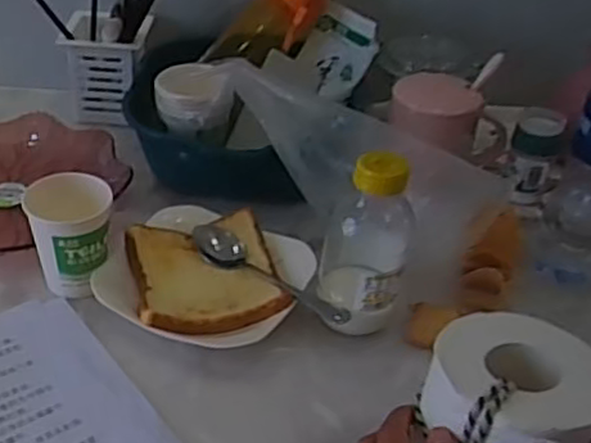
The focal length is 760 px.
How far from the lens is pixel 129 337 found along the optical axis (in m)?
0.585

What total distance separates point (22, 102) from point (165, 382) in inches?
18.29

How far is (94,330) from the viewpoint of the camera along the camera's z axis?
1.937ft

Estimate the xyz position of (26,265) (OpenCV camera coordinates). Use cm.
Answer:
(-23.6, 3.7, 64.1)

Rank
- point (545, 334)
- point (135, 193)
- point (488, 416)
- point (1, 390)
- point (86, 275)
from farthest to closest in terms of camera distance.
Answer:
point (135, 193) > point (86, 275) > point (1, 390) > point (545, 334) > point (488, 416)

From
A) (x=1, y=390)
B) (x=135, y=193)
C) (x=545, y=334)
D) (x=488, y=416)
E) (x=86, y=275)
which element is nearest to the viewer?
(x=488, y=416)

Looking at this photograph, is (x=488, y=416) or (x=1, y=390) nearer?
(x=488, y=416)

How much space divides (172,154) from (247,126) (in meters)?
0.081

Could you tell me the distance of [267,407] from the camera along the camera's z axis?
0.560 m

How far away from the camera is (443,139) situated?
2.354ft

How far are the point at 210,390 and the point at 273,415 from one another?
0.050m

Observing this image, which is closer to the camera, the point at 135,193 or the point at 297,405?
the point at 297,405

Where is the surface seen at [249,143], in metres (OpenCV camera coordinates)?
(-0.045, -0.074, 0.741)

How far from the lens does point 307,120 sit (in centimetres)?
65.0

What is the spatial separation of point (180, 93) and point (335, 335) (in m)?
0.259

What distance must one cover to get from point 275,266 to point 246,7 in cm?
32.8

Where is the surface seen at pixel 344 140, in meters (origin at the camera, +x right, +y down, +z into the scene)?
(0.038, -0.065, 0.649)

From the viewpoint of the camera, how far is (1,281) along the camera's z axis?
0.627m

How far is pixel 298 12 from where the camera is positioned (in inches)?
30.93

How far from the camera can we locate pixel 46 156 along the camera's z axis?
767 millimetres

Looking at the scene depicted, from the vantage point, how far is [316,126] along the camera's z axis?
2.132ft
